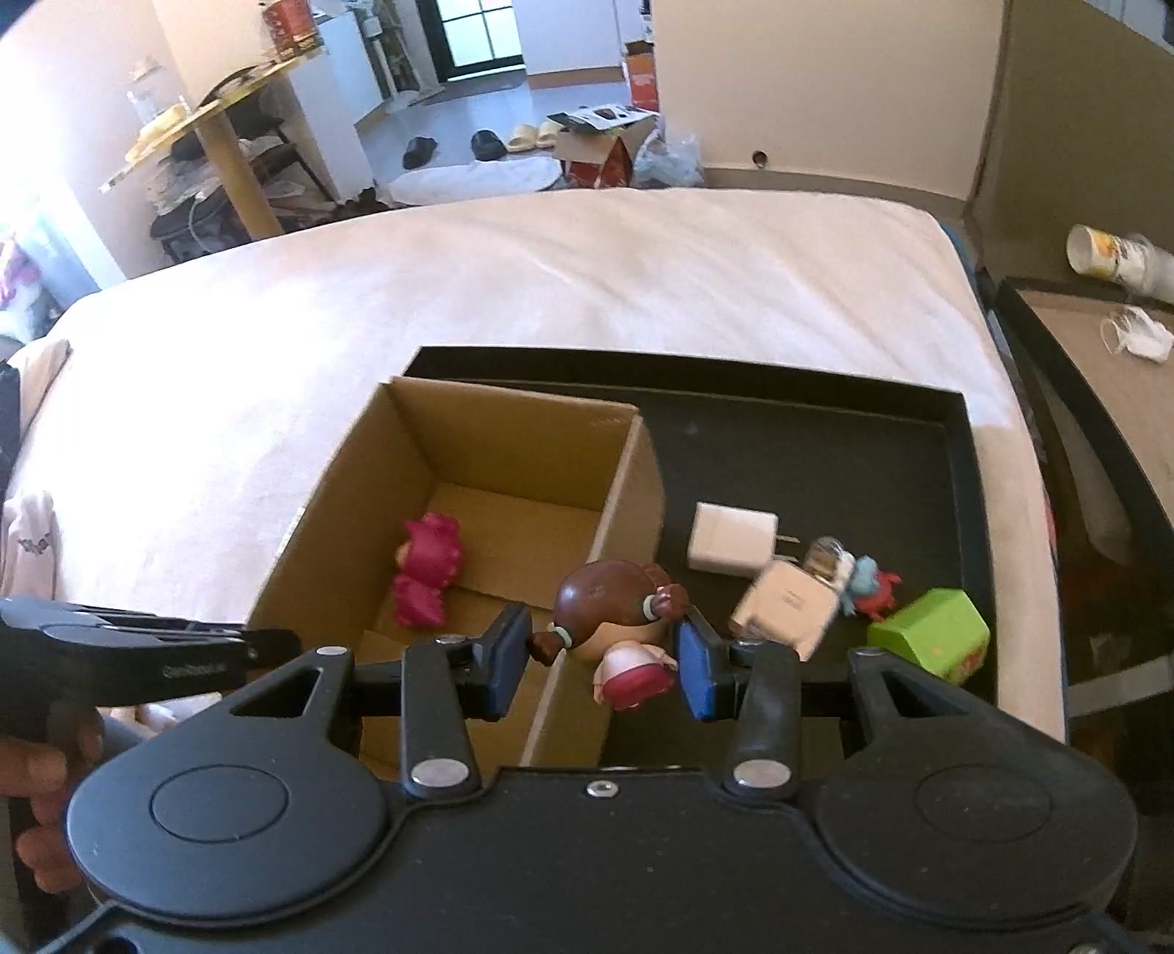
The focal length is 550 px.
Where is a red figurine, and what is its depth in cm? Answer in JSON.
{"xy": [430, 558], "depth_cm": 28.1}
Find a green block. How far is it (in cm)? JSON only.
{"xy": [939, 630], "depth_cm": 21.9}
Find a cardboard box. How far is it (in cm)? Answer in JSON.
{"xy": [548, 481], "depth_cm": 31.2}
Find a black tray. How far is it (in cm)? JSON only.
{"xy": [866, 461], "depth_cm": 32.7}
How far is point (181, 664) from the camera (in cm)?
14.2
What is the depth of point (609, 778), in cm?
5.6
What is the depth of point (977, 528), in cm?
26.8
